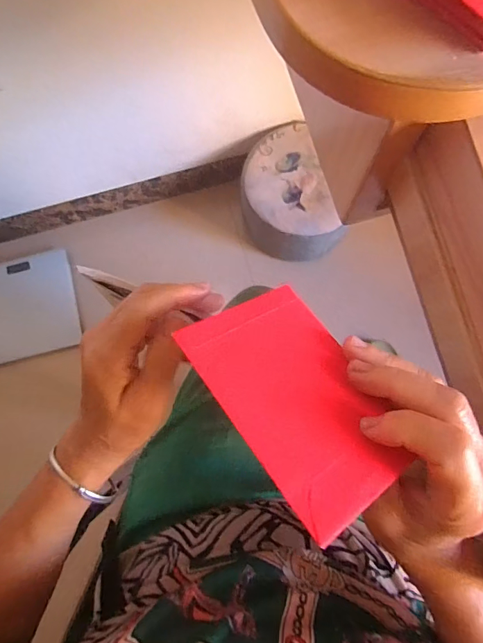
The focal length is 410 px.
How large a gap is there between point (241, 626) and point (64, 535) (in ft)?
0.455

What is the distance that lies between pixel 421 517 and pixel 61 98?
859mm

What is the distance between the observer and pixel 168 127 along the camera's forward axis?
878mm

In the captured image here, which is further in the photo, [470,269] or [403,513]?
[470,269]

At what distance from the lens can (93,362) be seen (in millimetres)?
238

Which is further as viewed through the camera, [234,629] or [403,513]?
[234,629]

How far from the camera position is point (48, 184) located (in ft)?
3.096

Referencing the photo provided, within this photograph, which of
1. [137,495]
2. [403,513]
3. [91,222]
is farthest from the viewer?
[91,222]

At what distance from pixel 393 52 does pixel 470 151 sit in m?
0.077

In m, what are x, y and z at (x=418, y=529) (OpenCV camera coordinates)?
(0.087, 0.102, 0.203)

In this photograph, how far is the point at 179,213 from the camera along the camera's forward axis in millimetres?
1107

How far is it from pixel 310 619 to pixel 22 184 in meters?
0.988

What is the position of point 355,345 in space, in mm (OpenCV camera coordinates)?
(59, 12, 216)

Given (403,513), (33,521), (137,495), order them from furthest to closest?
(137,495), (33,521), (403,513)

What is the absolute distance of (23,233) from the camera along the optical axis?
3.562 ft

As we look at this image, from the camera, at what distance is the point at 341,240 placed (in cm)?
97.3

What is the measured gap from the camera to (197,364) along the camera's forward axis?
0.195 meters

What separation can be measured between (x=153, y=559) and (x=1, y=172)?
2.804 feet

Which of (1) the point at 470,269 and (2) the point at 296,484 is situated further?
(1) the point at 470,269

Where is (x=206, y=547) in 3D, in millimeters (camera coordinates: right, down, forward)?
(-31, 199, 364)

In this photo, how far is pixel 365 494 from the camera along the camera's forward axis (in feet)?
0.598

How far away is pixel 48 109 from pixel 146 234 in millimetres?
416

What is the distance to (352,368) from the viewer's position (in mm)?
207
